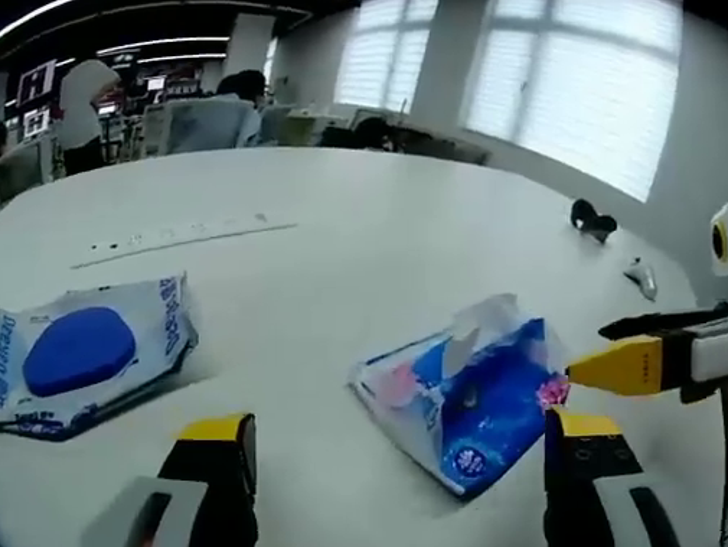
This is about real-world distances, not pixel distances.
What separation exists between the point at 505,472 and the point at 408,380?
0.082 meters

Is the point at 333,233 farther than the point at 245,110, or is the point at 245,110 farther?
the point at 245,110

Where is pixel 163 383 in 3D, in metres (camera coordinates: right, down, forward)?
(-0.127, 0.065, 0.152)

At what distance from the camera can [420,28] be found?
2.508 m

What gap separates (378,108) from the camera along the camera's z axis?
327.5 cm

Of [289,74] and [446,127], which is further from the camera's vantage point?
[289,74]

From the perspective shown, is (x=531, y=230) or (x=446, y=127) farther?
(x=446, y=127)

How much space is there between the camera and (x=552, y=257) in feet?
1.465

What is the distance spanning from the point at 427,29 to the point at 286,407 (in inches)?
141.32

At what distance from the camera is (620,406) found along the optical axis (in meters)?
0.176

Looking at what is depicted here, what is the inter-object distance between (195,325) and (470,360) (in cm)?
18.9

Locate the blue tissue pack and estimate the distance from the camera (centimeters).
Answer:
[466, 396], 16.0 centimeters

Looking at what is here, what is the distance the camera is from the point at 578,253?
50.2 centimetres

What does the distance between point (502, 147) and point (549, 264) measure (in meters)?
2.175

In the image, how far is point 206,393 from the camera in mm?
156

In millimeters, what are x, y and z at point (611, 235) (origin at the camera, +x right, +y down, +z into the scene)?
(830, -139, 778)

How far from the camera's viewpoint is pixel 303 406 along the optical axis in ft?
0.533

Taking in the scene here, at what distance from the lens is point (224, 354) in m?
0.184
